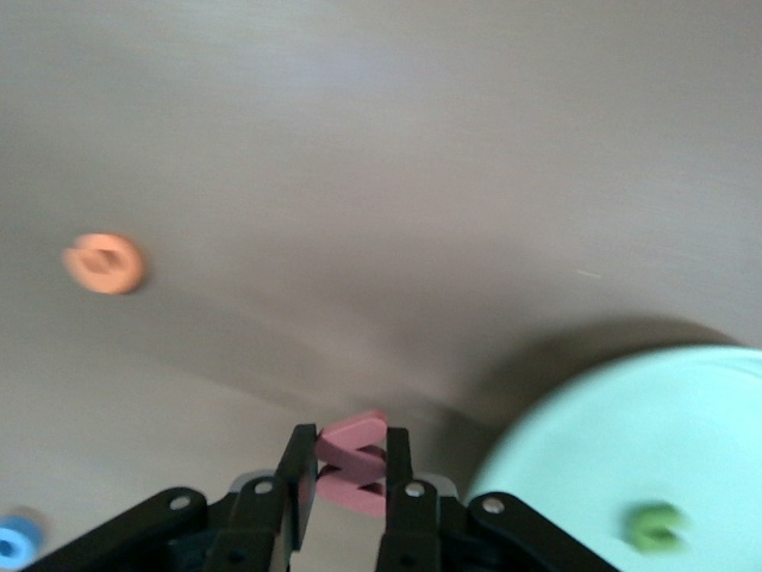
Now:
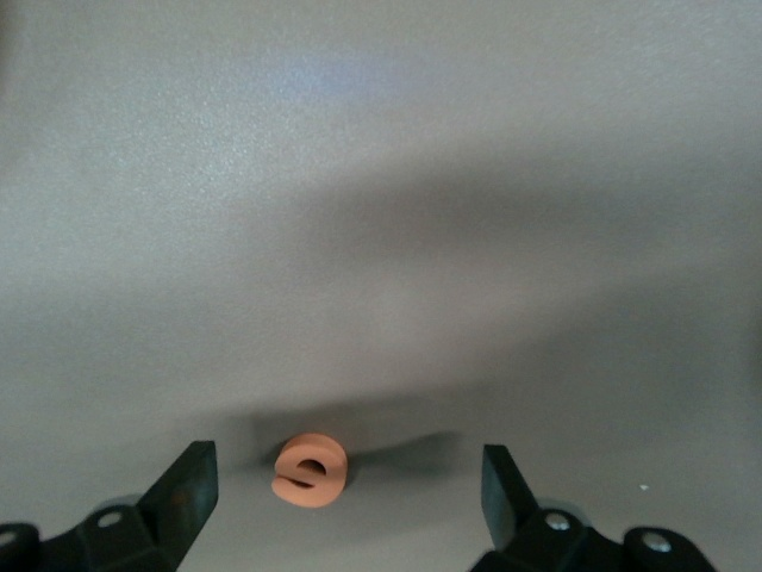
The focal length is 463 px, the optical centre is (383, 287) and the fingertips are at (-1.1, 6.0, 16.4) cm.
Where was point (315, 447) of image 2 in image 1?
[120, 248]
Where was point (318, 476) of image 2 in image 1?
[108, 268]
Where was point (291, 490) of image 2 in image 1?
[79, 264]
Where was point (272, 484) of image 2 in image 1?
[63, 250]
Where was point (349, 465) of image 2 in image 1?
[141, 280]
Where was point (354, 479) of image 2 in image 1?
[134, 292]
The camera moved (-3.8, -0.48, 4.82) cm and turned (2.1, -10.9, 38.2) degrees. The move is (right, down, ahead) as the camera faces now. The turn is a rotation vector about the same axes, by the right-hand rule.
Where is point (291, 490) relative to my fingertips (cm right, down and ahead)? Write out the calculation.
Match in image 1: (79, 264)
Lens distortion: small
Without the rotation = (79, 264) rotated by (-2.1, 10.9, -38.2) degrees = (236, 431)
Shift in y = 431 − 490 = -59 px
Pixels from centre = 431 − 287 = 144 px
Depth = (focal length × move down − pixels from centre × move ahead) ÷ shift = (463 × (-0.48) − 144 × 4.82) ÷ (-59) = (-222.24 − 694.08) ÷ (-59) = -916.32 ÷ (-59) = 15.5 cm
Right of the camera = (x − centre x) × depth ÷ focal length = (291 − 383) × 15.5 ÷ 463 = -3.1 cm
Down from the camera = (y − centre y) × depth ÷ focal length = (490 − 287) × 15.5 ÷ 463 = 6.8 cm
From the fingertips = (right, down, depth) − fingertips = (-3.1, 6.8, 15.5) − (-1.1, 6.0, 16.4) = (-2.0, 0.8, -0.9) cm
Between the fingers? maybe
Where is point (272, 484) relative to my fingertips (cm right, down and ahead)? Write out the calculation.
Match in image 1: (63, 250)
Lens distortion: small
Without the rotation = (63, 250) rotated by (-2.1, 10.9, -38.2) degrees = (218, 429)
Shift in y = 429 − 484 = -55 px
Pixels from centre = 429 − 287 = 142 px
Depth = (focal length × move down − pixels from centre × move ahead) ÷ shift = (463 × (-0.48) − 142 × 4.82) ÷ (-55) = (-222.24 − 684.44) ÷ (-55) = -906.68 ÷ (-55) = 16.5 cm
Right of the camera = (x − centre x) × depth ÷ focal length = (272 − 383) × 16.5 ÷ 463 = -4.0 cm
Down from the camera = (y − centre y) × depth ÷ focal length = (484 − 287) × 16.5 ÷ 463 = 7.0 cm
From the fingertips = (right, down, depth) − fingertips = (-4.0, 7.0, 16.5) − (-1.1, 6.0, 16.4) = (-2.9, 1.0, 0.1) cm
Between the fingers? maybe
